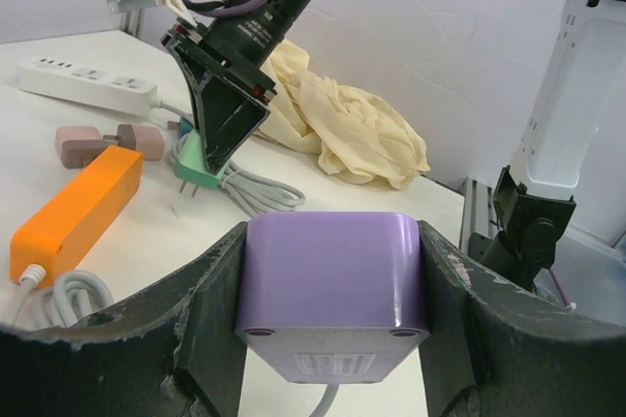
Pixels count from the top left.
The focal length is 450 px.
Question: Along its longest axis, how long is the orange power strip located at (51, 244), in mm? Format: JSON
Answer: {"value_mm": 154}

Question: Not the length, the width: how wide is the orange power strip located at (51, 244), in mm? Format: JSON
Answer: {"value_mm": 50}

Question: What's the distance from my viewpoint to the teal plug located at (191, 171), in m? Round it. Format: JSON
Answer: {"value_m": 0.41}

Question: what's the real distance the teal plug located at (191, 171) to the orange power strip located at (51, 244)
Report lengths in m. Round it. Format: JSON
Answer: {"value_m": 0.13}

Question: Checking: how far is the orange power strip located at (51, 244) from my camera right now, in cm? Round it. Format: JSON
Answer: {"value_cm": 31}

